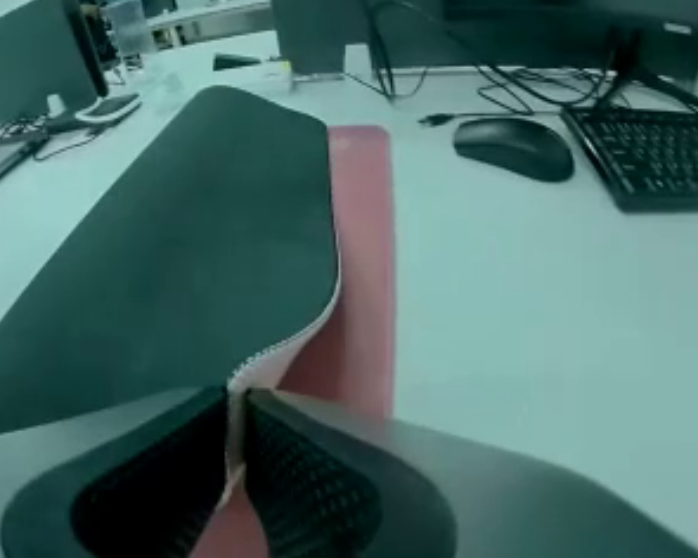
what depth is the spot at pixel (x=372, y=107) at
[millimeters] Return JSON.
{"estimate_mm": 417}
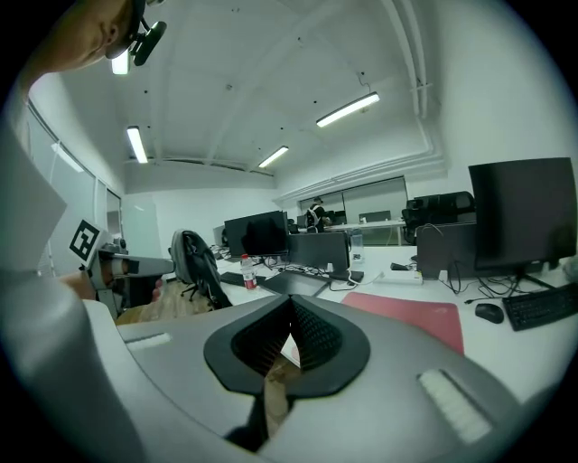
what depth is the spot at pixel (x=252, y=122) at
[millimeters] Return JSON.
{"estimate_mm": 2551}
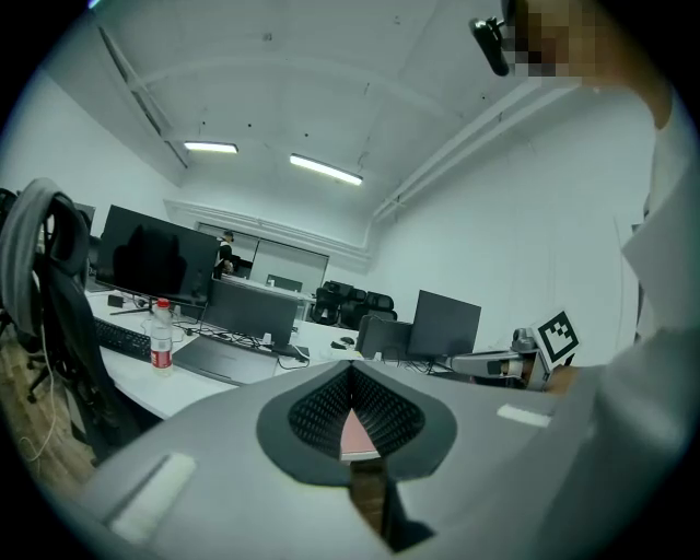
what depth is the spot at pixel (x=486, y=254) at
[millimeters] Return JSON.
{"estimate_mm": 1250}
